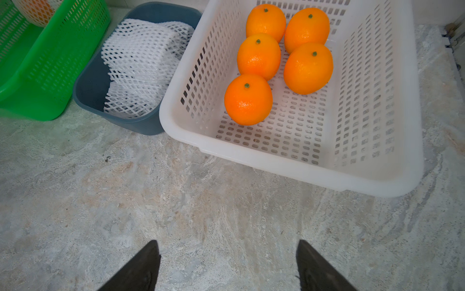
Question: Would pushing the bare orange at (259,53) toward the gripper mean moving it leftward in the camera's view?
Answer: yes

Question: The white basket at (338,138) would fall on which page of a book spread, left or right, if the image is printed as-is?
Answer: right

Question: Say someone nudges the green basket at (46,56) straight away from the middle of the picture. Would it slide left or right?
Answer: left

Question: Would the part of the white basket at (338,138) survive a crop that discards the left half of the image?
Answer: yes

